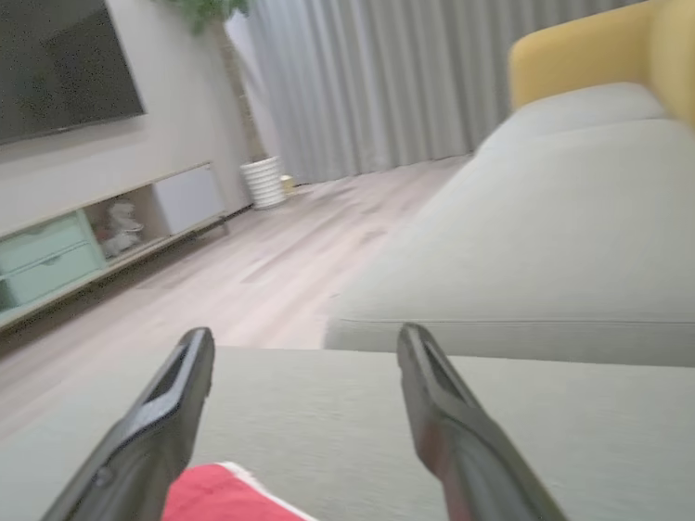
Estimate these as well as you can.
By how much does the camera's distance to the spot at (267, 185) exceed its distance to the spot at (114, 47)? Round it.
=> 95 centimetres
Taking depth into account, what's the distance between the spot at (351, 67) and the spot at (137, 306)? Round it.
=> 271 centimetres
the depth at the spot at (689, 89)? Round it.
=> 134 centimetres
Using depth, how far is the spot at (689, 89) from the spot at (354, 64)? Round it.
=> 286 centimetres
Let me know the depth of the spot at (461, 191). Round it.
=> 103 centimetres
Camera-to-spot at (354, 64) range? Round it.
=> 383 centimetres
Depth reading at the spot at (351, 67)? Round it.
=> 384 centimetres
